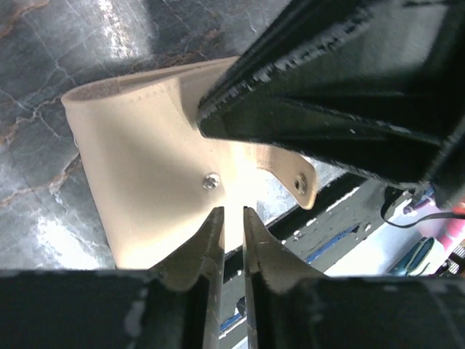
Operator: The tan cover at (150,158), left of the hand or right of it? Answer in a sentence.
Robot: Relative to the end effector, the tan cover at (150,158) falls on the left.
